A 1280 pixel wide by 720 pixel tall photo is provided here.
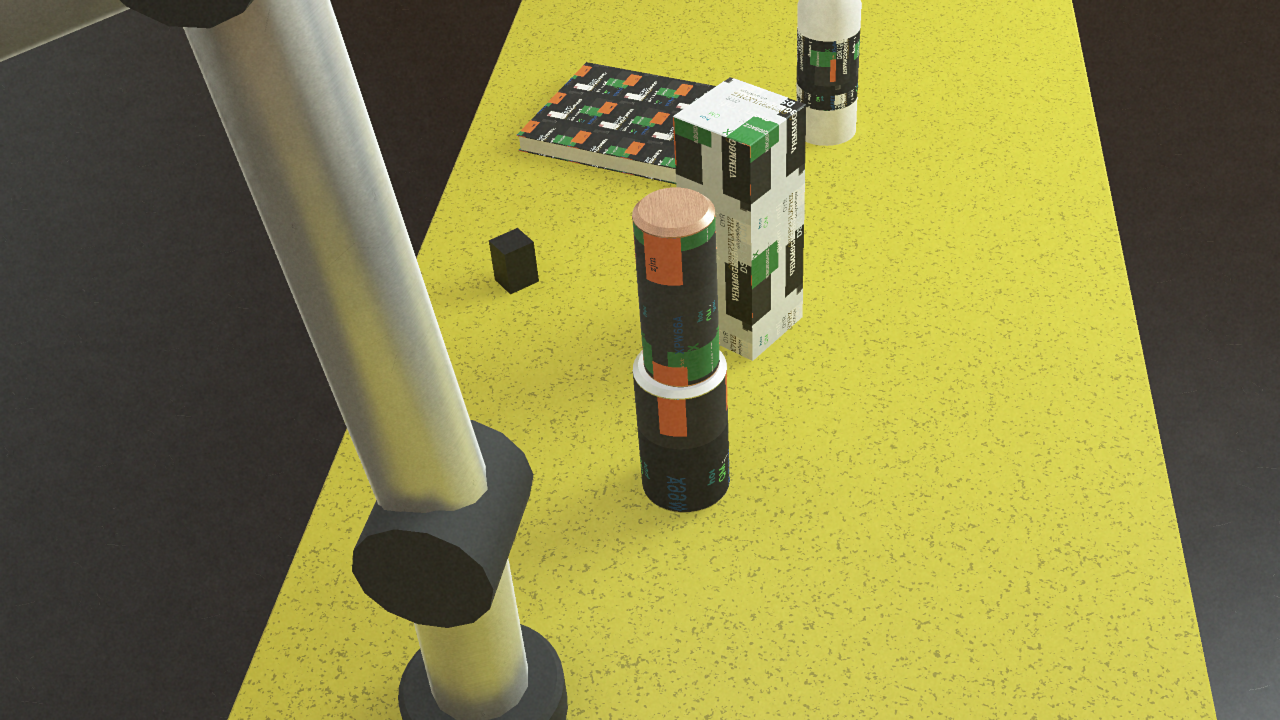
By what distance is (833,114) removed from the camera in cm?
140.2

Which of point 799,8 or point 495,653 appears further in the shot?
point 799,8

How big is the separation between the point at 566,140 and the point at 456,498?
71.8 centimetres

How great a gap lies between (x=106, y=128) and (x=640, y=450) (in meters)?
2.421

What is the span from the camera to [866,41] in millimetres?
1579

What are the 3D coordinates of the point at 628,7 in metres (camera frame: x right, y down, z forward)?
(-0.013, -0.411, 1.673)

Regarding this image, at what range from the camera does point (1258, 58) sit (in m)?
3.033

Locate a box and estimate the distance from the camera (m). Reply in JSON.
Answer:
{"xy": [752, 203], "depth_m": 1.085}

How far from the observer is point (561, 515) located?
1.068 metres

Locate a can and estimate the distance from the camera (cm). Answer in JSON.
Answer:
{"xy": [677, 285], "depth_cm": 92.2}

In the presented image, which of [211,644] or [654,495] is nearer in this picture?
[654,495]

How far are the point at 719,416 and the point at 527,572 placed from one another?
6.99 inches

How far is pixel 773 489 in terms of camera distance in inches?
42.31

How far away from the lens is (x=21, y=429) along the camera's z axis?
2377 mm

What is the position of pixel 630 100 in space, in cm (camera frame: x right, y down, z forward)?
(-1.0, -26.7, 147.8)

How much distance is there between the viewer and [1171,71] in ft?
9.889

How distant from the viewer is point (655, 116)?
4.761ft

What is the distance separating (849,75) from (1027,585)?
0.584 m

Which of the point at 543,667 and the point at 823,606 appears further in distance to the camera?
the point at 823,606
